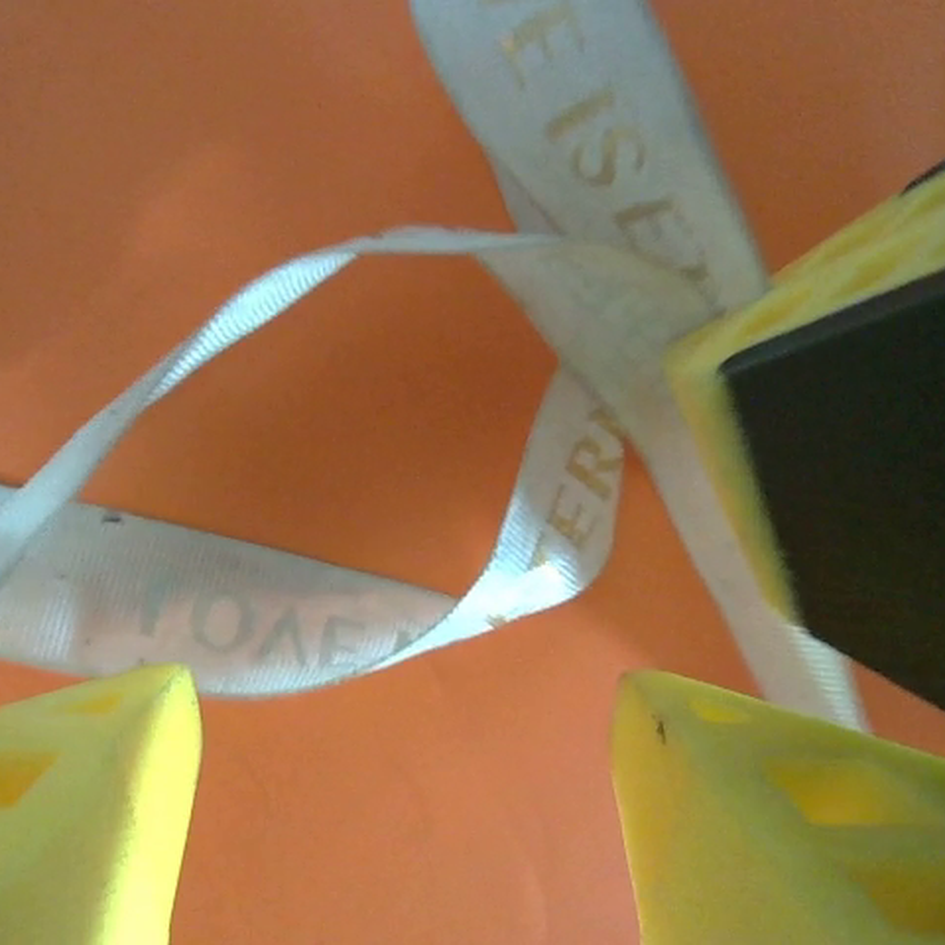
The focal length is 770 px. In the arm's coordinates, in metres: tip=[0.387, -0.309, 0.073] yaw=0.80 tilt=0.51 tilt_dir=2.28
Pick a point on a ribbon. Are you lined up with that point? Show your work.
Ribbon: pixel (268, 629)
Where the gripper would land: (401, 660)
Offset right in the picture ≈ -0.020 m
Offset up in the picture ≈ 0.005 m
Picture right, in the arm's axes = (cos(yaw), sin(yaw)) = (cos(0.80), sin(0.80)) = (0.697, 0.717)
Picture up, in the arm's axes = (-sin(yaw), cos(yaw)) = (-0.717, 0.697)
Move = offset right × picture right + offset up × picture up = -0.020 × (0.697, 0.717) + 0.005 × (-0.717, 0.697) = (-0.018, -0.011) m
New position = tip + move = (0.387, -0.309) + (-0.018, -0.011) = (0.369, -0.320) m
Length of the move = √((-0.018)² + (-0.011)²) = 0.021 m
Lined up (within 0.02 m)? 0.021 ≥ 0.02, so no
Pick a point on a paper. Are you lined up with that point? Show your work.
Paper: pixel (268, 355)
Where the gripper would land: (401, 660)
Offset right in the picture ≈ -0.020 m
Offset up in the picture ≈ 0.046 m
Picture right, in the arm's axes = (cos(yaw), sin(yaw)) = (cos(0.80), sin(0.80)) = (0.697, 0.717)
Picture up, in the arm's axes = (-sin(yaw), cos(yaw)) = (-0.717, 0.697)
Move = offset right × picture right + offset up × picture up = -0.020 × (0.697, 0.717) + 0.046 × (-0.717, 0.697) = (-0.047, 0.018) m
New position = tip + move = (0.387, -0.309) + (-0.047, 0.018) = (0.340, -0.291) m
Length of the move = √((-0.047)² + 0.018²) = 0.050 m
Lined up (within 0.02 m)? 0.050 ≥ 0.02, so no
